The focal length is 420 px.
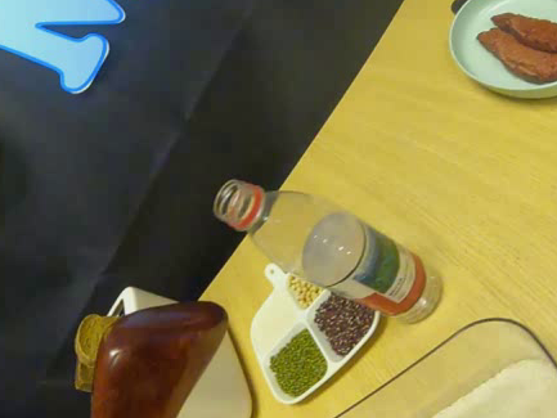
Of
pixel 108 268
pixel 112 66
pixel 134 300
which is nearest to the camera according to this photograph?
pixel 134 300

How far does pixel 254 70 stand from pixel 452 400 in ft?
1.941

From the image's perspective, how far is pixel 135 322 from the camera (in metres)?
0.083

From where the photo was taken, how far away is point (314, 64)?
67.9 centimetres

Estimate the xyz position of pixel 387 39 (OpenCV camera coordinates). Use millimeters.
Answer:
(206, -317, 625)

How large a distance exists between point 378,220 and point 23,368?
0.840 metres

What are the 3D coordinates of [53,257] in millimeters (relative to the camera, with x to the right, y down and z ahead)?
(-419, 99, 695)

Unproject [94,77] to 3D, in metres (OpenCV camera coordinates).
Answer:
(-0.275, -0.252, 0.600)

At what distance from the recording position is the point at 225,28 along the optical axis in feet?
2.042

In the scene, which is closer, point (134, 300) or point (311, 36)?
point (134, 300)

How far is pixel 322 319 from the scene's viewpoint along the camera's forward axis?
1.503 ft

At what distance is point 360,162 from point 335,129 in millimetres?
116

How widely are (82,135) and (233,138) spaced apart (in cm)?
25.3

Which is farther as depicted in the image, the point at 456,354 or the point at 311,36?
the point at 311,36

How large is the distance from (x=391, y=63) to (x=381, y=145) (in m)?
0.172

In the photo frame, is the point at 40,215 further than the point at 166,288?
No

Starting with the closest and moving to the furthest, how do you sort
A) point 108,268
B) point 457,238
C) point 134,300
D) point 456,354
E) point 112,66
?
point 456,354
point 457,238
point 134,300
point 112,66
point 108,268

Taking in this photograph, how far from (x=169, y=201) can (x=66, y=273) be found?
0.261 meters

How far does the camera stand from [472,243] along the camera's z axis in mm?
367

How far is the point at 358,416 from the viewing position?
1.171ft

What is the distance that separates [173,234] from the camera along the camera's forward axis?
749 millimetres

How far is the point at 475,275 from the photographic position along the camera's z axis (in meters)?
0.347

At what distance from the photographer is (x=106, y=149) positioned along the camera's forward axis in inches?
25.65
